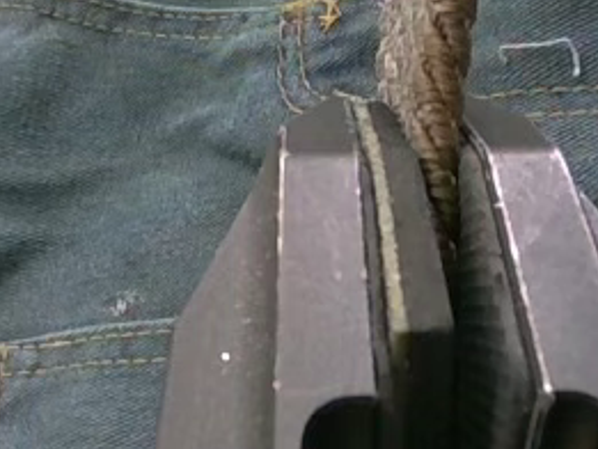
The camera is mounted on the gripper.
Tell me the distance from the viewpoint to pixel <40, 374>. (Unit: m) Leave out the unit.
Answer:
0.216
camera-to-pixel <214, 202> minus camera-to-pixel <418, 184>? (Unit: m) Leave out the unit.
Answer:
0.143
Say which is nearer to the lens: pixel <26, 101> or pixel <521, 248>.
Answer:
pixel <521, 248>
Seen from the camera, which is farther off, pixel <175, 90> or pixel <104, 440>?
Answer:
pixel <175, 90>
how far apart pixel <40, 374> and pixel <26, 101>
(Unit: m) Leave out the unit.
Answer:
0.076
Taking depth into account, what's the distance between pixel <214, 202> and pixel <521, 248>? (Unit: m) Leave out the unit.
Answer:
0.155
